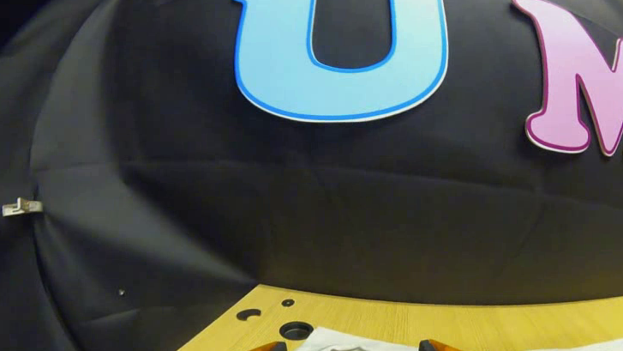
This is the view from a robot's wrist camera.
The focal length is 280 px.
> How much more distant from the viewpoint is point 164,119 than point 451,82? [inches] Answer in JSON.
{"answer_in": 5}
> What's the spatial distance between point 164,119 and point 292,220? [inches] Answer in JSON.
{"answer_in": 12}
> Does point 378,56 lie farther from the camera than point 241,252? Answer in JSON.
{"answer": false}
